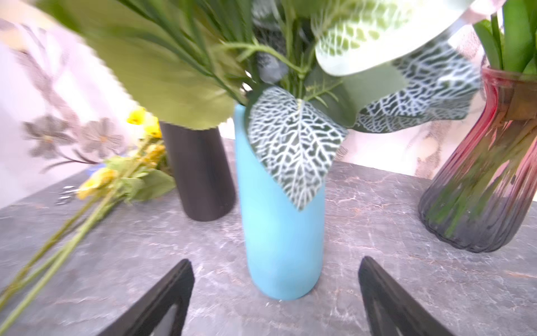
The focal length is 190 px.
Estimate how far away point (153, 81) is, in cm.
10.3
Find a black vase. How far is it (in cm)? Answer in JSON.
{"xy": [194, 148], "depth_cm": 26.0}
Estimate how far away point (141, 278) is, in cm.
26.5
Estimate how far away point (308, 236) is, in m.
0.181
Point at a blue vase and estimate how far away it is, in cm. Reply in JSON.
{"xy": [284, 232], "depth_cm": 17.3}
